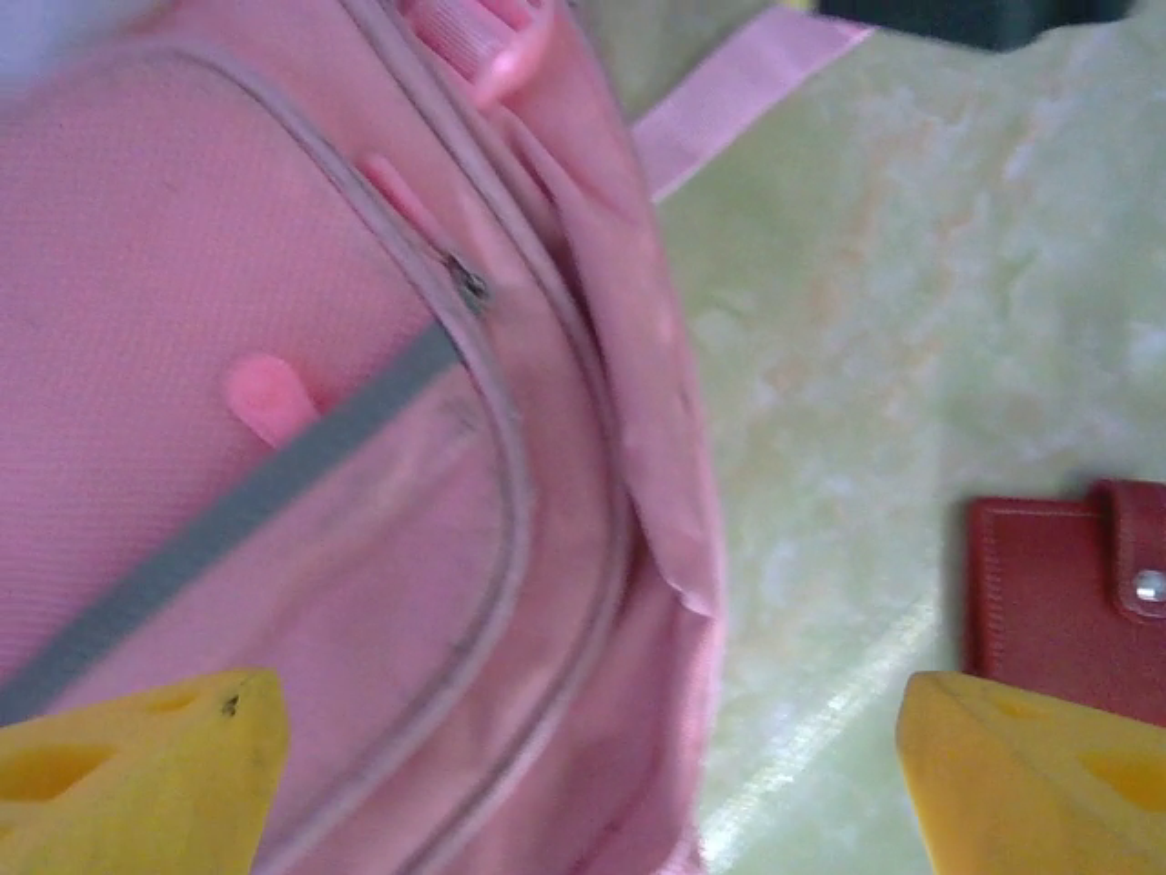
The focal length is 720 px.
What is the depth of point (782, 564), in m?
0.236
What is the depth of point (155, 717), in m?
0.076
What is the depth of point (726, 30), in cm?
24.6
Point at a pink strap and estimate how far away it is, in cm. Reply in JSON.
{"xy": [784, 46], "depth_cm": 24.4}
